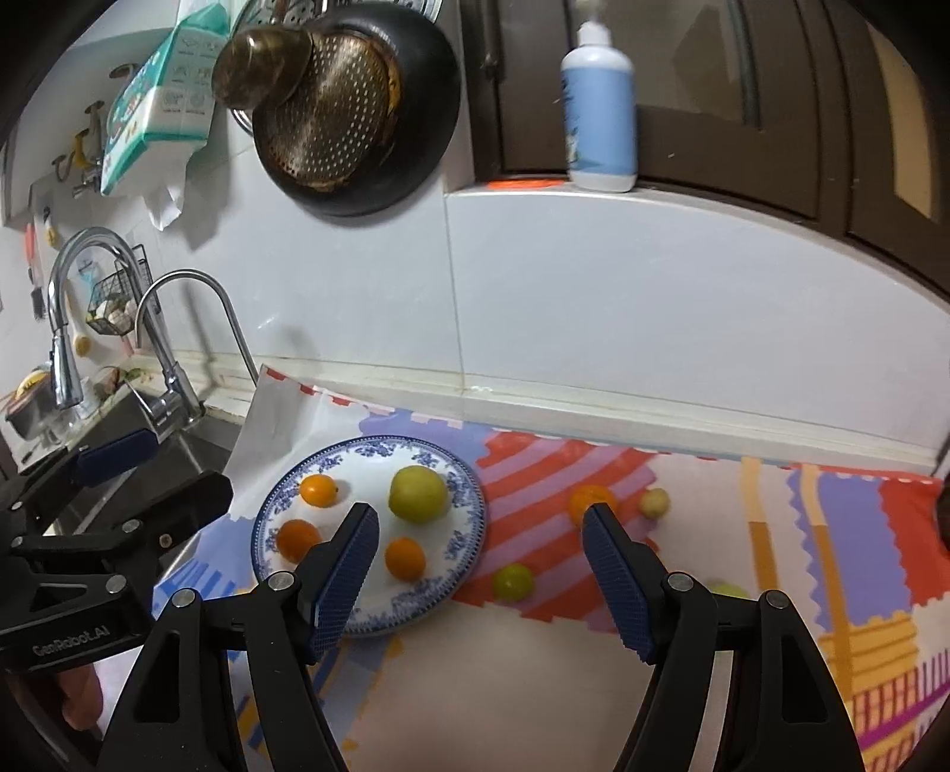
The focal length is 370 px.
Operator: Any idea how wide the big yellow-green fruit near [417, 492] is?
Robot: It measures about 48 mm.
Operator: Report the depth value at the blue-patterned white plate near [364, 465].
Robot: That's 366 mm.
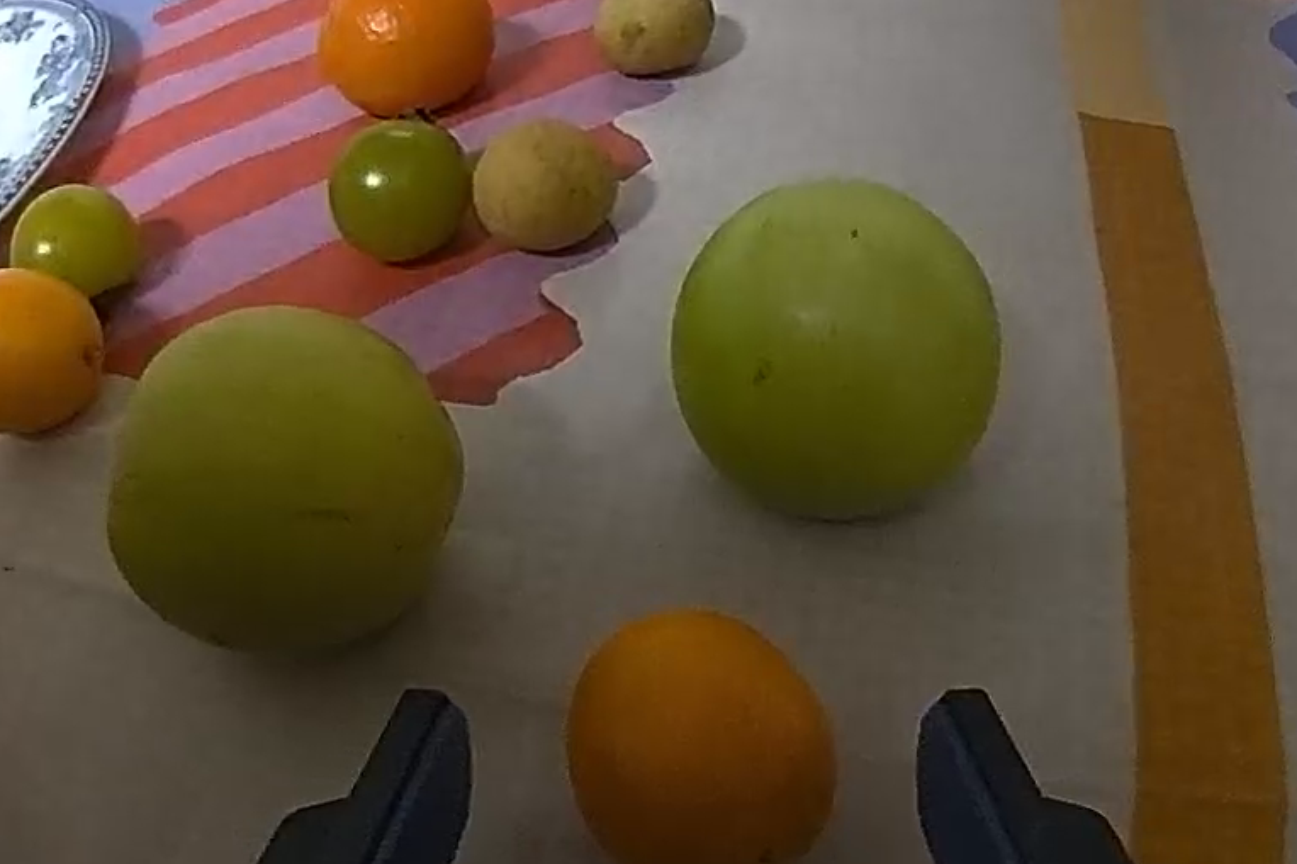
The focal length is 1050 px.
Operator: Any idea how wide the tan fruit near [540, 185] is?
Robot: It measures about 26 mm.
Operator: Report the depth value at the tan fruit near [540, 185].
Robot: That's 191 mm.
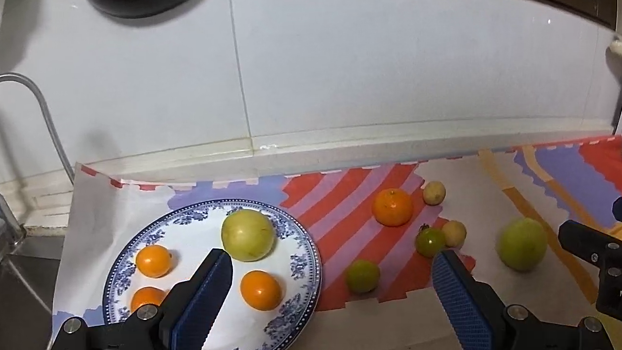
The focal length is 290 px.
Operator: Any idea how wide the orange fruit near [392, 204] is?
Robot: It measures about 42 mm.
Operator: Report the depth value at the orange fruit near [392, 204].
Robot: That's 291 mm.
